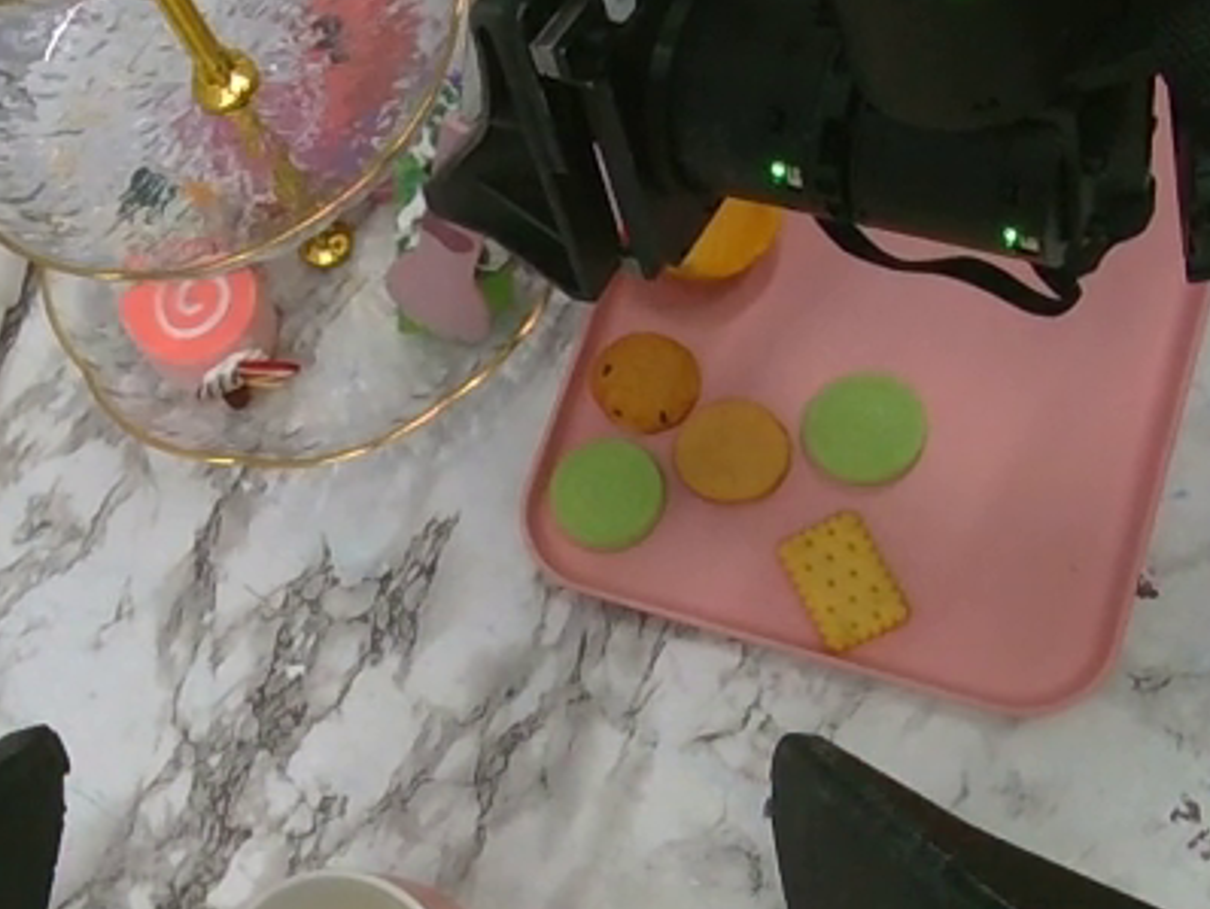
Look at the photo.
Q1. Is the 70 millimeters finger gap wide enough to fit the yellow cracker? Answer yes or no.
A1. yes

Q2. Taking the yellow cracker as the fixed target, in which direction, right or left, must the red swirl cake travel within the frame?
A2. right

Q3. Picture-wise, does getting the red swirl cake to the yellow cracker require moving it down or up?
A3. down

